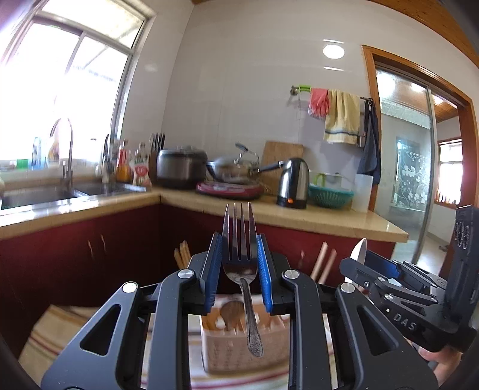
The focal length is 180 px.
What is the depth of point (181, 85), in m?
1.39
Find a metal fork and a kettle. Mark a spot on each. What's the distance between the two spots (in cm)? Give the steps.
Metal fork: at (240, 268), depth: about 10.7 cm
Kettle: at (295, 176), depth: about 77.4 cm
Gap across the image: about 26.8 cm
Depth gap = 77.4 - 10.7 = 66.7 cm
Total distance = sqrt(gap across the image^2 + depth gap^2) = sqrt(26.8^2 + 66.7^2) = 71.9 cm
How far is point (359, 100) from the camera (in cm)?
93.0
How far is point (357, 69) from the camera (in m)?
0.92
